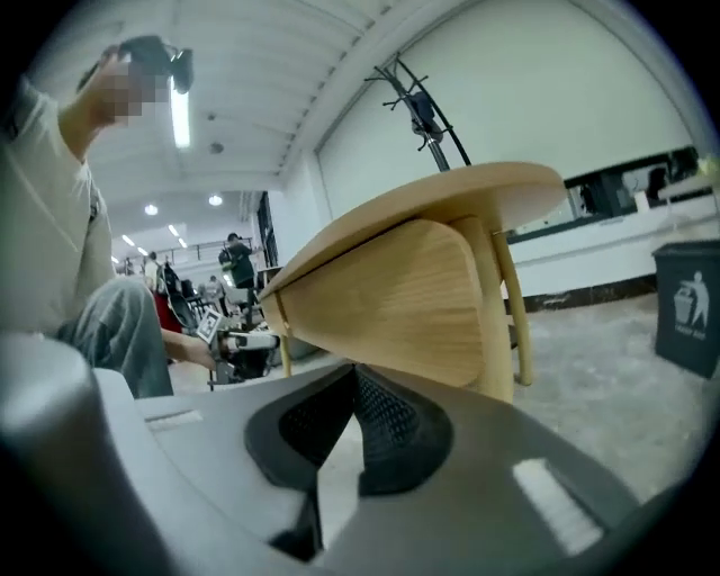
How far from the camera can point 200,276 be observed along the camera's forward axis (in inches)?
216.93

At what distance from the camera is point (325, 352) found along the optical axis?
1.038 metres

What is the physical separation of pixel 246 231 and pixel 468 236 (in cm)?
901.3

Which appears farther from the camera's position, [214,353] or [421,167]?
[421,167]

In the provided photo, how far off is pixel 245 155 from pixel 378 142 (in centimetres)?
222.6

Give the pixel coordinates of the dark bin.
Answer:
(689,303)

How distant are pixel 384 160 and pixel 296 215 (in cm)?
178.7

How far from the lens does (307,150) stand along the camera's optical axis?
2.166 m

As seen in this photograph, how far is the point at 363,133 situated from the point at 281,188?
216.1cm

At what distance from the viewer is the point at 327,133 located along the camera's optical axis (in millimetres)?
1921

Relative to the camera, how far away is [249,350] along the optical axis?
11.33 inches

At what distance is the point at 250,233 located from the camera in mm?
7146

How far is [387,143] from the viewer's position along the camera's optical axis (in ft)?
4.351

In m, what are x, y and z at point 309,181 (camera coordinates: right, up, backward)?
(-0.651, 1.374, -2.128)

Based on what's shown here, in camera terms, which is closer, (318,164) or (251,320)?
(251,320)

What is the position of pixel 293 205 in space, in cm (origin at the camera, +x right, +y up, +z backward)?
(-109.9, 130.0, -269.9)

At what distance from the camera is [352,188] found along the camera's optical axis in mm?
1805

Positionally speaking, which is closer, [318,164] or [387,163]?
[387,163]
